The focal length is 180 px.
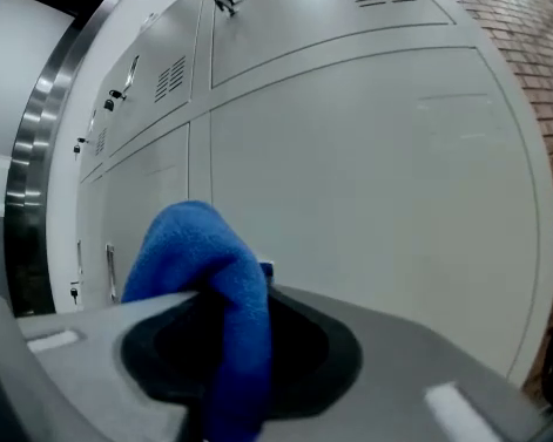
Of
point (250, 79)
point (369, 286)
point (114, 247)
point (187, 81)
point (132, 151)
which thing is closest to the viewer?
point (369, 286)

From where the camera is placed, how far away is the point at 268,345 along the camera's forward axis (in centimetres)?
8.9

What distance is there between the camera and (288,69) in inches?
4.83

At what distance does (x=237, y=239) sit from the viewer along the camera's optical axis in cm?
9.6

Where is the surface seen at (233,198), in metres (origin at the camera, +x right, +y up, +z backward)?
(-0.036, 0.018, -0.144)

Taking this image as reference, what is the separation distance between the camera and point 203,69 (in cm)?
15.6

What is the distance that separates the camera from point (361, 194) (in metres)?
0.112

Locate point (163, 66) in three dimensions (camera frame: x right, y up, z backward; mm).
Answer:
(-179, 256, -188)

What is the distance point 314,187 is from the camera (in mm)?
122

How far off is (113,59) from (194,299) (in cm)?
95.9

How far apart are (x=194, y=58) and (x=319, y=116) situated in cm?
20.7

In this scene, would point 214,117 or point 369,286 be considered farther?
point 214,117

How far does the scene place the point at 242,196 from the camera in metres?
0.141

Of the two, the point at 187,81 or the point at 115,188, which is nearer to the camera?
the point at 187,81

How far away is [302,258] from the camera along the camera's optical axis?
0.415ft

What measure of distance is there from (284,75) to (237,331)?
19.0 centimetres

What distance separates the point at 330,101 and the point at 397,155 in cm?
6.1

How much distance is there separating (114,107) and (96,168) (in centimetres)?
15.9

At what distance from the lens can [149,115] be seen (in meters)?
0.194

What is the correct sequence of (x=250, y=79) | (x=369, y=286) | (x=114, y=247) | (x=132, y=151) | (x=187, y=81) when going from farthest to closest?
(x=114, y=247), (x=132, y=151), (x=187, y=81), (x=250, y=79), (x=369, y=286)

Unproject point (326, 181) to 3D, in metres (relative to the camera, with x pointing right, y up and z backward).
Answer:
(0.035, 0.026, -0.119)

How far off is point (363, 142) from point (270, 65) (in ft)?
0.369

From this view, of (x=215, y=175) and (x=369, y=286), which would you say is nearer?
(x=369, y=286)
